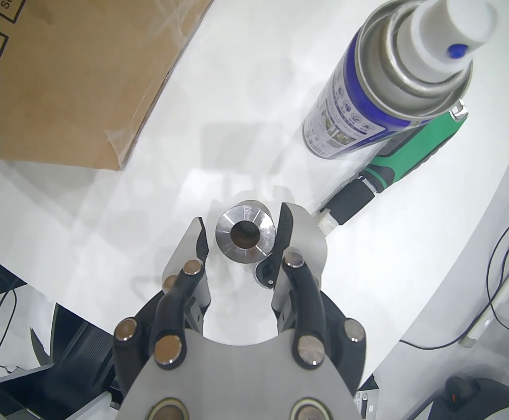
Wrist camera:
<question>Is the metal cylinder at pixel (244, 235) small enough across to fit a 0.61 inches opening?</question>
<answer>no</answer>
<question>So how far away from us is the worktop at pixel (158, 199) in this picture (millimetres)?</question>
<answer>About 174 millimetres from the camera.</answer>
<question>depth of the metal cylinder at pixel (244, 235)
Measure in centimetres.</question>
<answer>Close to 12.0 centimetres.</answer>
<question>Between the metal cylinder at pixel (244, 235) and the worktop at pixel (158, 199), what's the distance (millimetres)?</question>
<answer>My estimate is 100 millimetres.</answer>
